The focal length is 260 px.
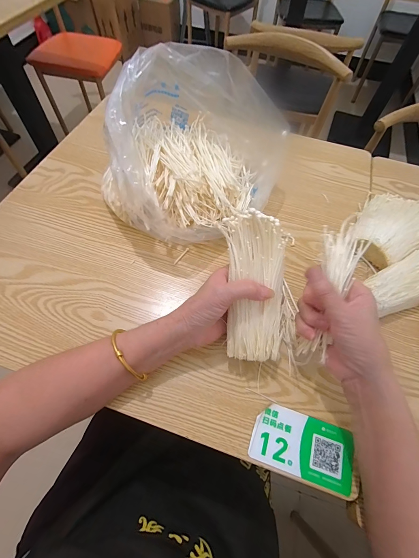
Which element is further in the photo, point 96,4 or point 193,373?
point 96,4

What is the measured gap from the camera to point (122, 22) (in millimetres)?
1865

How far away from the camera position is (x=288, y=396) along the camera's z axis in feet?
1.02

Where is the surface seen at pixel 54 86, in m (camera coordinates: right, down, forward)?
(-0.807, -1.008, 1.374)

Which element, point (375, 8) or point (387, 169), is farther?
point (375, 8)

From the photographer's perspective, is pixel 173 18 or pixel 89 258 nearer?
pixel 89 258

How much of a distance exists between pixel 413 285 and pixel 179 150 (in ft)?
1.22

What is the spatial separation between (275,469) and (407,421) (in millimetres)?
137

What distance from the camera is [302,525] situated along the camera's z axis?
0.77 m

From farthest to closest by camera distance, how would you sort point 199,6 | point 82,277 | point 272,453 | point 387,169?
point 199,6 → point 387,169 → point 82,277 → point 272,453

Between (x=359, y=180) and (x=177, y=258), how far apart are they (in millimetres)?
380

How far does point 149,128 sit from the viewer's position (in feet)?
1.34

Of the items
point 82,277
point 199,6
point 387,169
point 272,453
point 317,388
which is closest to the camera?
point 272,453

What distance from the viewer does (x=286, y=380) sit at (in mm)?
320

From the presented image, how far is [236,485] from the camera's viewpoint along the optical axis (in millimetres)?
433

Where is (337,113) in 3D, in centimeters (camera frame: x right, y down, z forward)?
(88.6, -114.1, 182.0)

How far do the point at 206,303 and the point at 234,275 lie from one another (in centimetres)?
4.6

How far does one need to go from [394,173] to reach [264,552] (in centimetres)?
68.7

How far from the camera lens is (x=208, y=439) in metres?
0.29

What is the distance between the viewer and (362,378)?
24.4 cm

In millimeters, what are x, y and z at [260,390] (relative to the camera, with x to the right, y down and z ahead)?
(60, 133, 313)

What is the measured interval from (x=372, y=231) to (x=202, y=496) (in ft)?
1.59

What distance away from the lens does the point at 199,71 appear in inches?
14.43
